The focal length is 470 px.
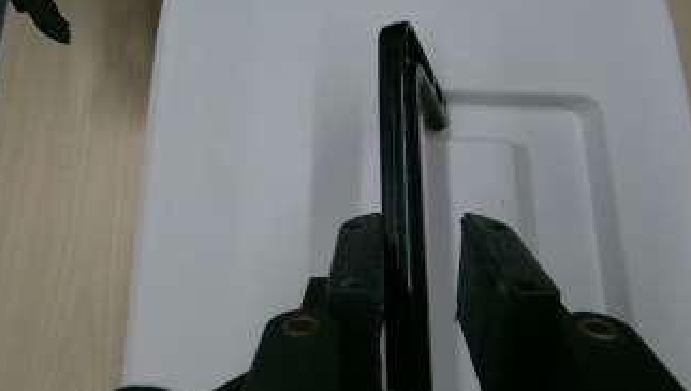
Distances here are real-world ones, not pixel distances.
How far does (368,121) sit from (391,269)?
7.3cm

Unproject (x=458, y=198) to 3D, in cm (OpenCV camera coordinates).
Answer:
(3.5, 0.1, 14.2)

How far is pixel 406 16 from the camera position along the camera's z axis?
0.17 meters

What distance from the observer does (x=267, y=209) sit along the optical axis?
0.14 meters

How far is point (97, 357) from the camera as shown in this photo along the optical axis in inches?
10.28

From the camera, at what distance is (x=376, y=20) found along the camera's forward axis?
0.548 feet

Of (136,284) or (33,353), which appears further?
(33,353)

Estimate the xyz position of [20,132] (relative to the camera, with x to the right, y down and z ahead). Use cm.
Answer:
(-19.7, -3.8, 29.7)

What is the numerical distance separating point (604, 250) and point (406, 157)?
9.0cm

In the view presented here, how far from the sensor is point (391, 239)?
9.3 centimetres

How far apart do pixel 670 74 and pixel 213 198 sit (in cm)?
16.3

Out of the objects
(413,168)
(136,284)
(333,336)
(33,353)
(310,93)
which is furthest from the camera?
(33,353)

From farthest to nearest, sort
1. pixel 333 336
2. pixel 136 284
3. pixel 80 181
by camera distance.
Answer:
pixel 80 181
pixel 136 284
pixel 333 336

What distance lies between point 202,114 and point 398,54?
7.4 centimetres

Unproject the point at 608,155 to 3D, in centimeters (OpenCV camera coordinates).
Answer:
(8.8, -1.3, 15.1)

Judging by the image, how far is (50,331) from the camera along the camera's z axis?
0.26m

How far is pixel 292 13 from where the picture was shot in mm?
167

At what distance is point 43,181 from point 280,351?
11.14 inches

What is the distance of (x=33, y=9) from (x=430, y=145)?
220 millimetres

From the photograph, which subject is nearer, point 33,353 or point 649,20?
point 649,20

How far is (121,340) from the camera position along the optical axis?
264 mm

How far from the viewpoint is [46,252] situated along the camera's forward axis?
27.7 cm

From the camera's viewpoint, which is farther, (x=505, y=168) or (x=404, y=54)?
(x=505, y=168)
